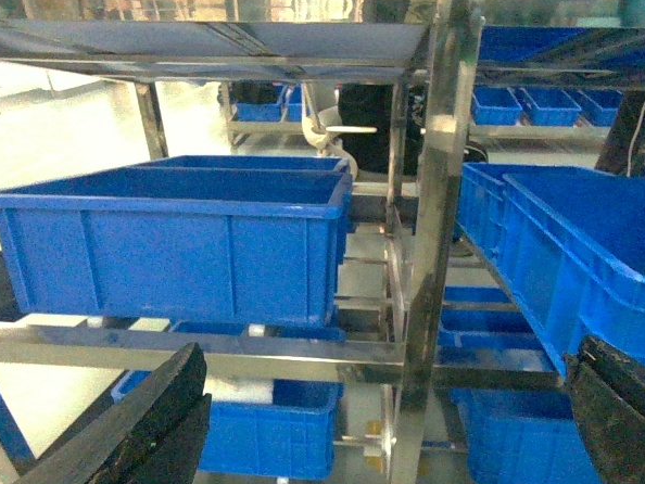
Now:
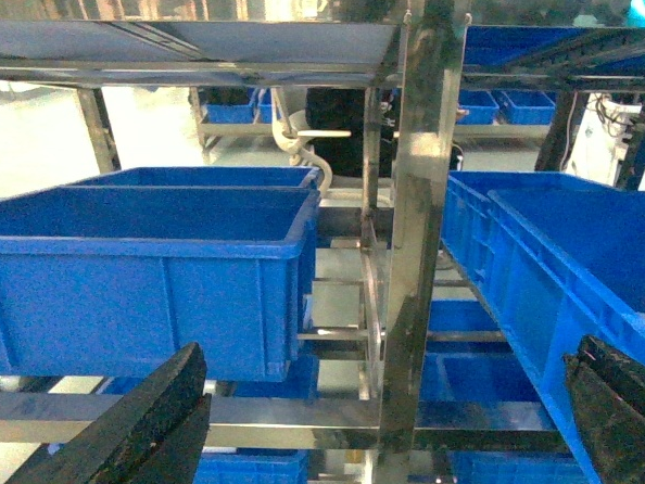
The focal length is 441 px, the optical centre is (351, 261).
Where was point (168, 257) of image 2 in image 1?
[231, 216]
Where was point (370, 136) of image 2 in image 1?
[396, 132]
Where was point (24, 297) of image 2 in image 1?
[112, 249]
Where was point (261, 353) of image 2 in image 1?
[304, 301]
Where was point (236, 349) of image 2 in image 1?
[283, 297]
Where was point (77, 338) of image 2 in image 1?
[152, 284]
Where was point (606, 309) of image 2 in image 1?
[594, 257]
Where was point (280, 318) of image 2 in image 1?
[321, 271]
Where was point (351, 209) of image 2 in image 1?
[376, 198]
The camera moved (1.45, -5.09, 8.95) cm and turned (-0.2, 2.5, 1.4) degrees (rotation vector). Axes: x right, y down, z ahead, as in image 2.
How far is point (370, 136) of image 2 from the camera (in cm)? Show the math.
Match in image 1: (396, 132)
Lens distortion: small
With the camera's turn undone = (396, 132) rotated by (0.2, -2.5, -1.4) degrees = (373, 130)
Parallax in y = 130 − 136 = -6 px, too small to triangulate
Depth by eye ≈ 106.1 cm
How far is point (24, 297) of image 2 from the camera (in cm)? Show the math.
Match in image 1: (112, 249)
Lens distortion: small
With the camera's turn undone = (112, 249) rotated by (0.2, -2.5, -1.4) degrees = (86, 253)
Parallax in x = 86 − 24 = 62 px
Pixels from centre = 86 − 351 = -265 px
Depth = (focal length × move right − pixels from centre × move ahead) ÷ parallax = (441 × 1.45 − (-265) × 8.95) ÷ 62 = (639.45 − (-2371.75)) ÷ 62 = 3011.2 ÷ 62 = 48.6 cm
